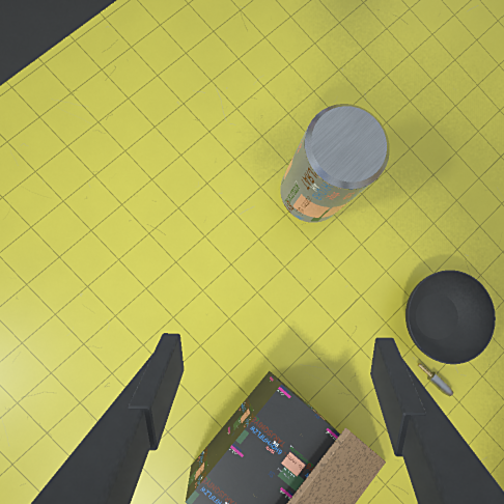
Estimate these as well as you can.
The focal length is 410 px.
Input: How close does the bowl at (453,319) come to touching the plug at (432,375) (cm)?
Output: 1.5 cm.
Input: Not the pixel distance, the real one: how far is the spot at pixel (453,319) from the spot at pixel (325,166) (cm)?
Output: 23.8 cm.
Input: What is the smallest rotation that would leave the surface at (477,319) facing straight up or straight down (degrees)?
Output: 49°.
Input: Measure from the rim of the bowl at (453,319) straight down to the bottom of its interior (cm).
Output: 2.8 cm.
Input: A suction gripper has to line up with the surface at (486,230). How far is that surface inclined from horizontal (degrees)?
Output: 0°.
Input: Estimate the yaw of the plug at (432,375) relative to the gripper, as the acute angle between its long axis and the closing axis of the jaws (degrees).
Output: 41°.
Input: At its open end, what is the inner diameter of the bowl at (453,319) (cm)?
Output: 9.0 cm.
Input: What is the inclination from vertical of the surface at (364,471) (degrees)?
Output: 45°.
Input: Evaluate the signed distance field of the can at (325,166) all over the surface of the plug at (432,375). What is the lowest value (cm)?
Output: 17.5 cm.
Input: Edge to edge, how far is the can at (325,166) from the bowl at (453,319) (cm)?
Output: 10.6 cm.
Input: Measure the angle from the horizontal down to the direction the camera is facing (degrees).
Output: 80°.
